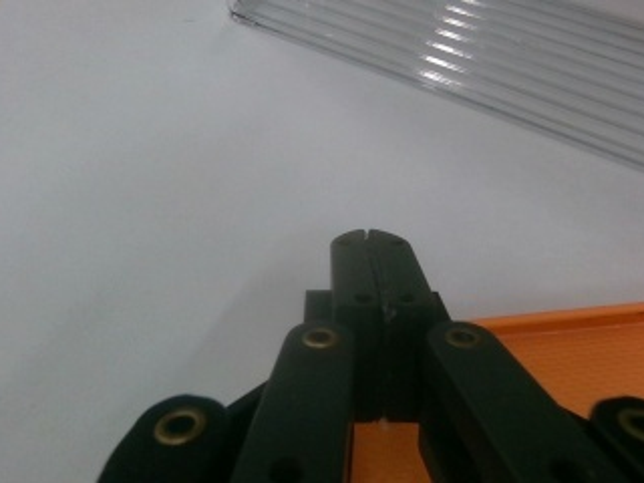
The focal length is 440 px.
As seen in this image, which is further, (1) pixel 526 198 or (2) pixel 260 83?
(2) pixel 260 83

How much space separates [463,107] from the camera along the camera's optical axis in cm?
16.5

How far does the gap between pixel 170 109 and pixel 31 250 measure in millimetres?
68

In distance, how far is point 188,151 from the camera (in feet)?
0.49

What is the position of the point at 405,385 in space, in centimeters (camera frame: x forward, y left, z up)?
(6.7, -1.3, -2.2)

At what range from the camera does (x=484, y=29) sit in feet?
0.63

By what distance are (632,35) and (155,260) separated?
222 millimetres

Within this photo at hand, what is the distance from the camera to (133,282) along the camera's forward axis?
12.2 centimetres

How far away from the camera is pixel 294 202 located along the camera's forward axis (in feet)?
0.46

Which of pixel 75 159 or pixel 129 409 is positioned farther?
pixel 75 159

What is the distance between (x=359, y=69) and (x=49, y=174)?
0.12 metres

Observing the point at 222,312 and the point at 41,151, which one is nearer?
the point at 222,312

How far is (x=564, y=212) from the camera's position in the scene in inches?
5.51

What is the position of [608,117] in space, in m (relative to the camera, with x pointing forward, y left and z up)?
(0.163, -0.108, 0.047)

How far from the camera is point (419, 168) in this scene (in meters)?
0.15

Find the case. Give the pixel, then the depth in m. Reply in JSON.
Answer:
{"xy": [602, 343], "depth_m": 0.109}

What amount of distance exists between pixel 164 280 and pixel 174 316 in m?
0.01

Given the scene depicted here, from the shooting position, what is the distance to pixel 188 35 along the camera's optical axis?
185mm

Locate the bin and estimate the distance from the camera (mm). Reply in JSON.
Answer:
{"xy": [552, 81], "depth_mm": 174}
